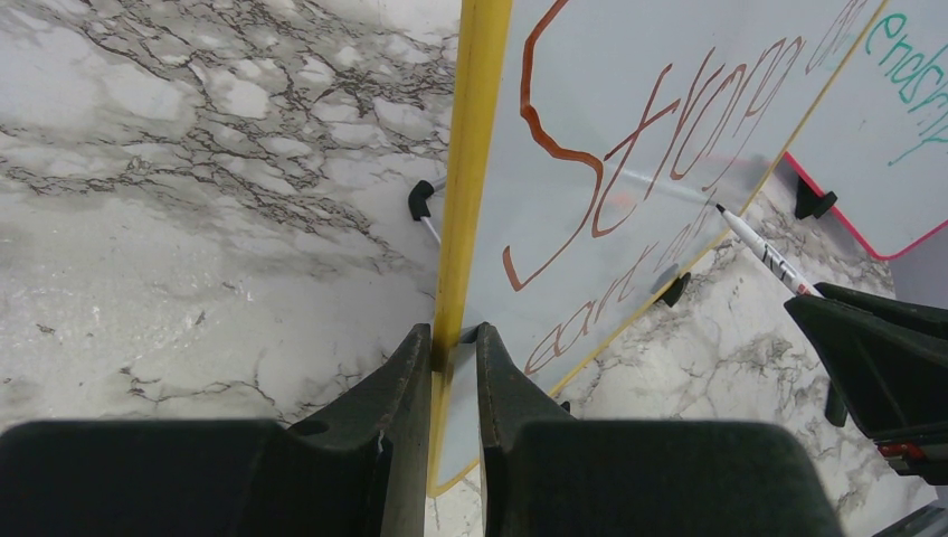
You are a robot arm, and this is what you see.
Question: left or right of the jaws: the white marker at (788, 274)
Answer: right

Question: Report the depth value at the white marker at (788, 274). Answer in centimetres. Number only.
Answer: 28.0

